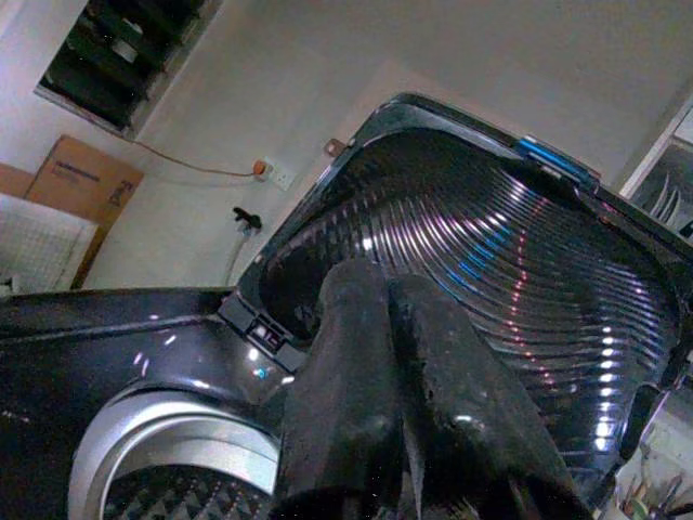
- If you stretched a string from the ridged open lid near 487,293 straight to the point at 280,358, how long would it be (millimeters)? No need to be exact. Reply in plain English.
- They're about 266 mm apart.
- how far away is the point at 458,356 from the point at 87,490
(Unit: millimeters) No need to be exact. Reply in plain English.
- roughly 446 mm
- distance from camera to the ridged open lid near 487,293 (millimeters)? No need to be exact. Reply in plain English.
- Approximately 498 mm.
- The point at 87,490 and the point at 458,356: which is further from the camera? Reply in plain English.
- The point at 87,490 is deeper.
